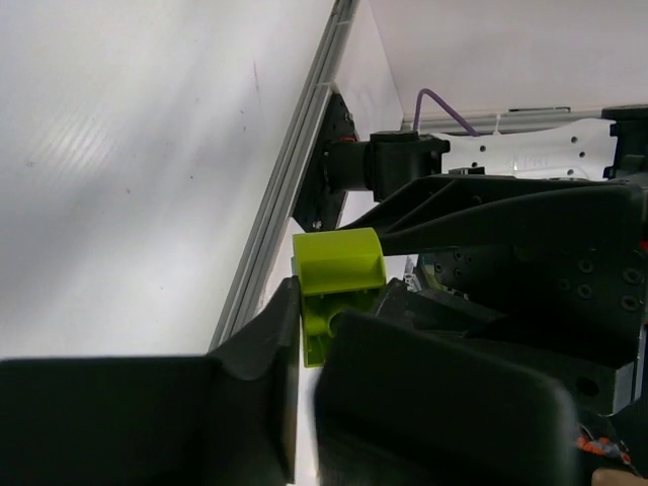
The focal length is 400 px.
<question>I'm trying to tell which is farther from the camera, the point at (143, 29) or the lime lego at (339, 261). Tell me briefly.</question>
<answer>The point at (143, 29), I'd say.</answer>
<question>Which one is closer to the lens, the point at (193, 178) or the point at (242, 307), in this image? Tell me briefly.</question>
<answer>The point at (193, 178), I think.</answer>
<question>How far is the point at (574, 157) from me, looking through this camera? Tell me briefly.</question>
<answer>Close to 0.426 m.</answer>
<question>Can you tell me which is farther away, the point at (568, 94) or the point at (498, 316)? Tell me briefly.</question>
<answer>The point at (568, 94).</answer>
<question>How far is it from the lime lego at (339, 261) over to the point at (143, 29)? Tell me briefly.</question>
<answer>I get 0.241 m.</answer>
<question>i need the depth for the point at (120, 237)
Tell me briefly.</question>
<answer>Its depth is about 0.269 m.</answer>
